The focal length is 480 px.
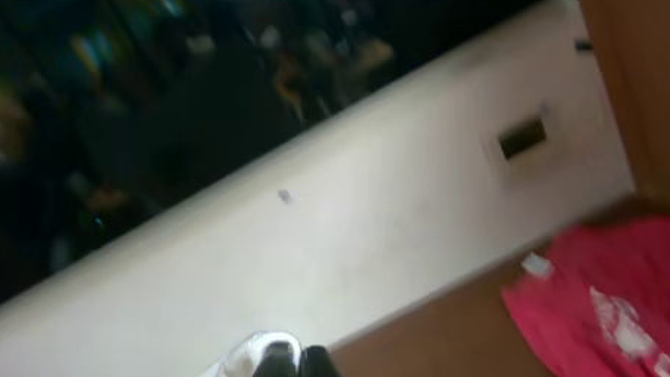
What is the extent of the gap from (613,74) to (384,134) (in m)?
0.397

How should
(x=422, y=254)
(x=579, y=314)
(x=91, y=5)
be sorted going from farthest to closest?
(x=422, y=254) → (x=579, y=314) → (x=91, y=5)

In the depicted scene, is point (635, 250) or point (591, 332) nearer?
point (591, 332)

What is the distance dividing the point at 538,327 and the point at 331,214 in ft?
1.229

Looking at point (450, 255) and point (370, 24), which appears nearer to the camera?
point (370, 24)

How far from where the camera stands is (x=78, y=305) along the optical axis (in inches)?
31.76

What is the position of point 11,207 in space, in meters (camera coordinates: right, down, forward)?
(-0.529, 0.031, 0.733)

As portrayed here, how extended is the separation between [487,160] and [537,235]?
200 millimetres

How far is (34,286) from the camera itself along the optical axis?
2.571 ft

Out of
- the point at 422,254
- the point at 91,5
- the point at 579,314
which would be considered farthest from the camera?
the point at 422,254

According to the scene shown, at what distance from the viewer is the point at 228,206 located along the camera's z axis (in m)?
0.800

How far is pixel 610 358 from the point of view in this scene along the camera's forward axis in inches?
26.09

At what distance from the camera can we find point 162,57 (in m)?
0.707

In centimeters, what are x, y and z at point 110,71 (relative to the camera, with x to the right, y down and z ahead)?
(-34.0, -17.9, 69.8)

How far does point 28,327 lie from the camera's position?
0.802 metres

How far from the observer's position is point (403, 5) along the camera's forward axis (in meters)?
0.756

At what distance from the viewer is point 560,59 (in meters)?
0.832

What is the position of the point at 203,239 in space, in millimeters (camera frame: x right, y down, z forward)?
(-229, 89, 812)

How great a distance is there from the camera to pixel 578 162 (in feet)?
2.981

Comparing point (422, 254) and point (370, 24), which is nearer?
point (370, 24)

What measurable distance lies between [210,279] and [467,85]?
0.556 meters

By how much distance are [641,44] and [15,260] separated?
1.058 meters

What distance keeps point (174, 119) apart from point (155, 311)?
356 mm
